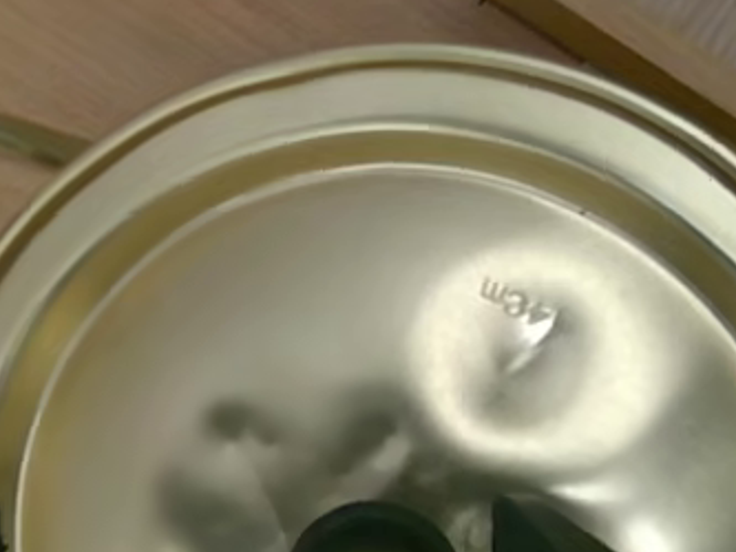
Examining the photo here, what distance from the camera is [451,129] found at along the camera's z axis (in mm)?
136

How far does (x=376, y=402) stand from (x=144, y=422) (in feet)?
0.132

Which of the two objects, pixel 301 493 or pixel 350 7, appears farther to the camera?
pixel 350 7

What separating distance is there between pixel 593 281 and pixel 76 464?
9.1 centimetres

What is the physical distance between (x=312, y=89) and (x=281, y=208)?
2.0cm

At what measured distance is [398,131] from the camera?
5.40 inches

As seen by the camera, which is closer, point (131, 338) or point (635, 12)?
point (131, 338)

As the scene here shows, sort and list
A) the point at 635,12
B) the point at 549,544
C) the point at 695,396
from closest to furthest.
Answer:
the point at 549,544 < the point at 695,396 < the point at 635,12

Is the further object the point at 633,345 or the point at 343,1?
the point at 343,1

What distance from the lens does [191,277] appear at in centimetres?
14.4

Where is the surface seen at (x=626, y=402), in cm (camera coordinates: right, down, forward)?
(4.0, 2.0, 13.3)

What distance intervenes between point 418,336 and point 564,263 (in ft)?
0.084

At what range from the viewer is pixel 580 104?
0.133m

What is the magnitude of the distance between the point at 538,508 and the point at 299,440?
0.147 ft

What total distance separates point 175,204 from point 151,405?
0.112ft

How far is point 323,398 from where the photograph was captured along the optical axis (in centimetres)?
13.9

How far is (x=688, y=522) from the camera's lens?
13.2 centimetres

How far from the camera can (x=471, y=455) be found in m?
0.135

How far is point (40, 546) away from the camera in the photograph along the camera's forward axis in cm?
14.5

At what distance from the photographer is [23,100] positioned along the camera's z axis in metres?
0.220

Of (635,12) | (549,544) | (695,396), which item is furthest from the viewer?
(635,12)

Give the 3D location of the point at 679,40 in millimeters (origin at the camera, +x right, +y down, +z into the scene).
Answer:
(63, -48, 180)

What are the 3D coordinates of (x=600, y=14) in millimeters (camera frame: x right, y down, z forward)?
(48, -54, 181)
